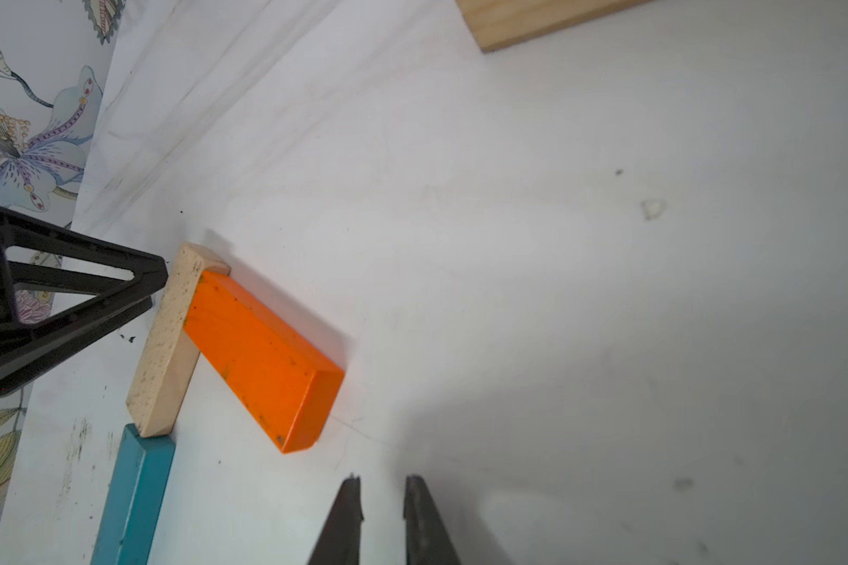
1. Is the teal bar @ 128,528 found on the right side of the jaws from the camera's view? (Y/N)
N
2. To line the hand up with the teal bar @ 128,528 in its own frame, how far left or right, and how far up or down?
It's 0.117 meters to the left and 0.077 meters down in the gripper's frame.
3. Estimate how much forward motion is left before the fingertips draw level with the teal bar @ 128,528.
0.041 meters more.
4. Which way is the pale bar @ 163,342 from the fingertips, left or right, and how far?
Best guess: 0.103 meters to the left.
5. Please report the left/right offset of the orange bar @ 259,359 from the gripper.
Something like 0.042 meters to the left.
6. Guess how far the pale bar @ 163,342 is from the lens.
Roughly 0.172 meters from the viewpoint.
